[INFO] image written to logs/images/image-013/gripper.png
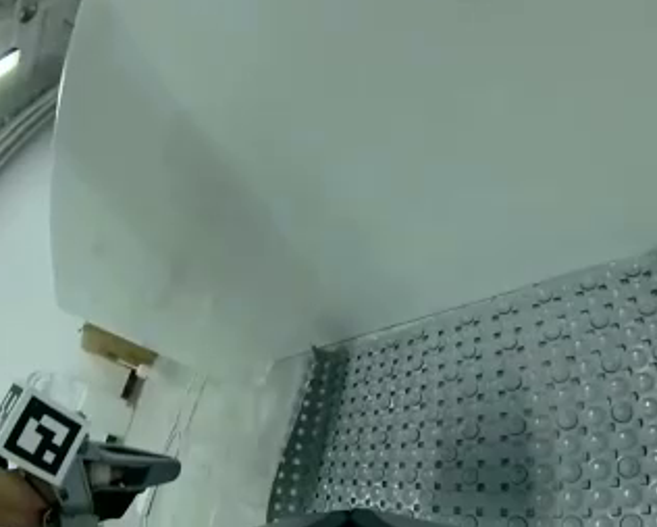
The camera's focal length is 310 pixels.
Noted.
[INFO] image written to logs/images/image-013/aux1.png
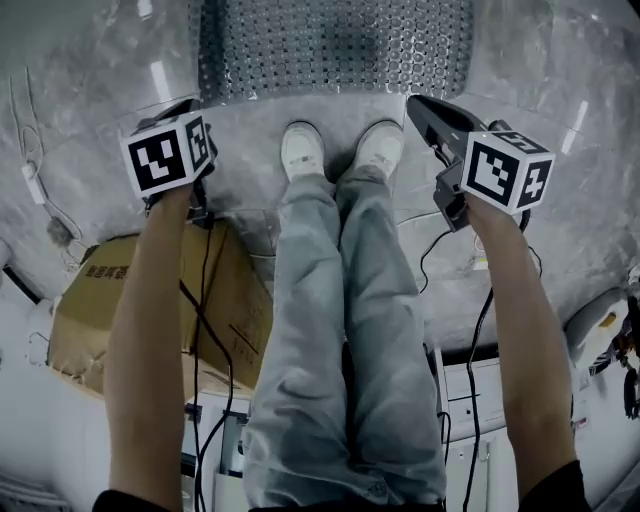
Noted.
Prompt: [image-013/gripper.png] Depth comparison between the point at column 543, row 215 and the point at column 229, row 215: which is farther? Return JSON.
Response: {"answer": "point at column 229, row 215"}

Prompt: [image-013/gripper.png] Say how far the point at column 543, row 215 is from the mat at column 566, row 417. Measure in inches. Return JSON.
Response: {"answer_in": 8.8}

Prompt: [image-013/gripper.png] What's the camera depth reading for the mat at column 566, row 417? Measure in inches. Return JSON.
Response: {"answer_in": 9.7}

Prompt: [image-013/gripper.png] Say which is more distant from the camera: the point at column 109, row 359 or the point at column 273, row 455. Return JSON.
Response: {"answer": "point at column 109, row 359"}

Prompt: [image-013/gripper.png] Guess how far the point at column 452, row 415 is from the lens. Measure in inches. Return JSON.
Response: {"answer_in": 13.5}

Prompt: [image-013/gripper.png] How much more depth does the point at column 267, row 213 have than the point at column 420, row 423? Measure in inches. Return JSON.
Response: {"answer_in": 2.8}

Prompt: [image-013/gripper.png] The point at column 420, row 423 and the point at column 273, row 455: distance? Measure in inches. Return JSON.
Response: {"answer_in": 14.8}

